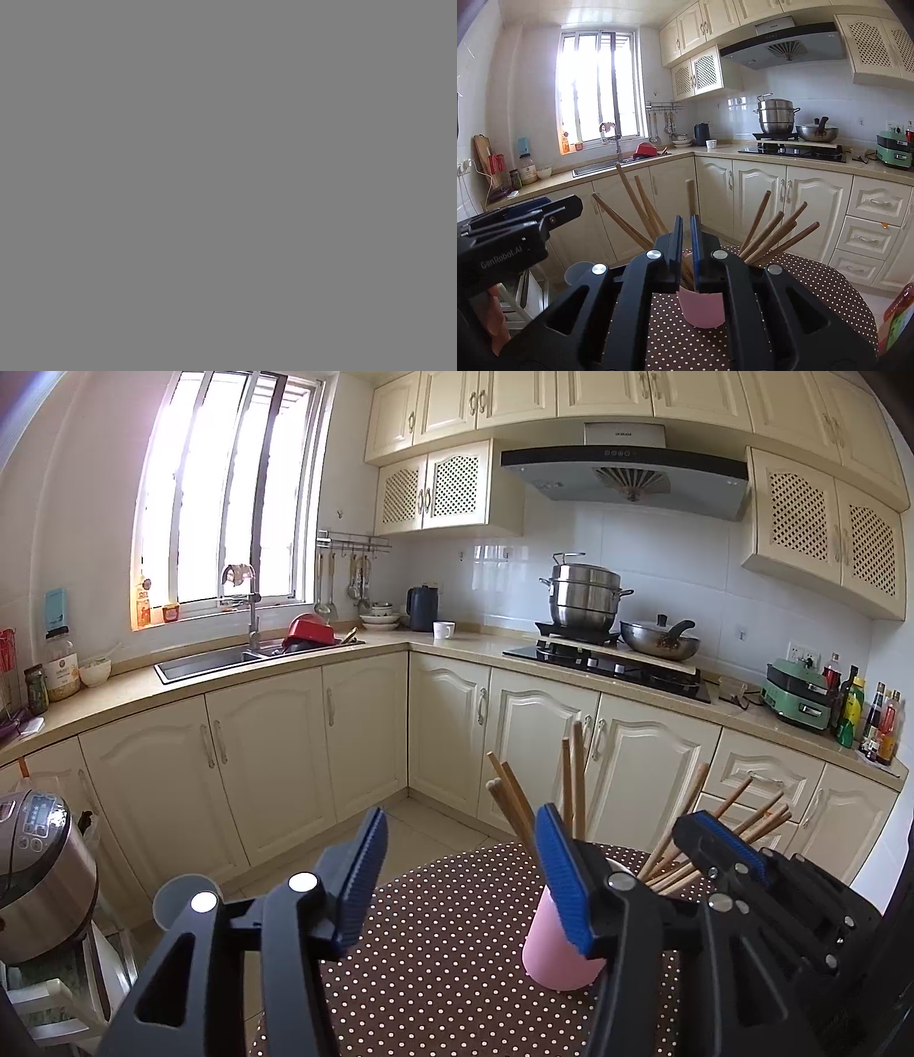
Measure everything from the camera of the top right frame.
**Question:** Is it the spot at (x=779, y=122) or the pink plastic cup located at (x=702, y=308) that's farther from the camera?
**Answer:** spot at (x=779, y=122)

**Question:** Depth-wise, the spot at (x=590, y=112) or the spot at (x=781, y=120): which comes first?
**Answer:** spot at (x=781, y=120)

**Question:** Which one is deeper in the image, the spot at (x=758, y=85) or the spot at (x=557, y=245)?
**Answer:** spot at (x=758, y=85)

